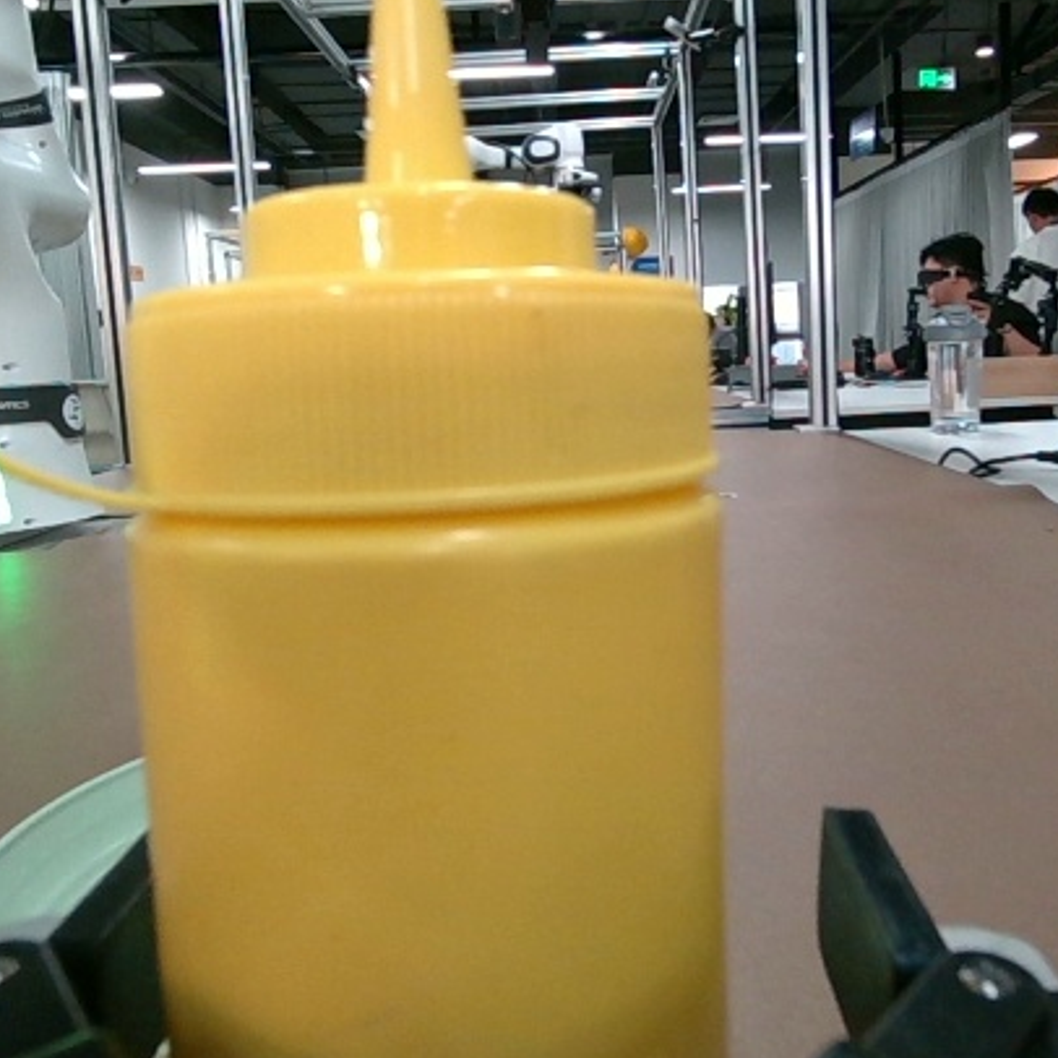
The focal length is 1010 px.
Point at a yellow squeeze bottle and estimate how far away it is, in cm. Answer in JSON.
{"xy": [428, 613], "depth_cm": 8.7}
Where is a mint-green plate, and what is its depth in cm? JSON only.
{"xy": [35, 863], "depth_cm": 28.3}
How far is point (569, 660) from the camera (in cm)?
9.2
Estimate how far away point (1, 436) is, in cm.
96.9
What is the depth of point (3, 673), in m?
0.54
